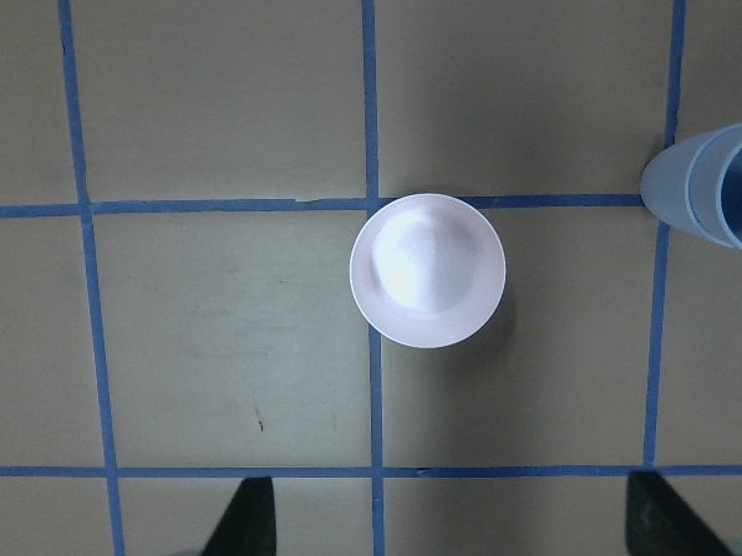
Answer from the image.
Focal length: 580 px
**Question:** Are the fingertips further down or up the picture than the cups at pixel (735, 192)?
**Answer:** In the picture, the fingertips appear further down.

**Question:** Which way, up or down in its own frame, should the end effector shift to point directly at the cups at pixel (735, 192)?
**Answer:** It's up in the gripper's frame.

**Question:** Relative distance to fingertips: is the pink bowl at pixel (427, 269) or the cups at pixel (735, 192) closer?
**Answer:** Should be the pink bowl.

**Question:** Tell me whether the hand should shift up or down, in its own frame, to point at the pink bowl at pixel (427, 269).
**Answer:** Shift up.

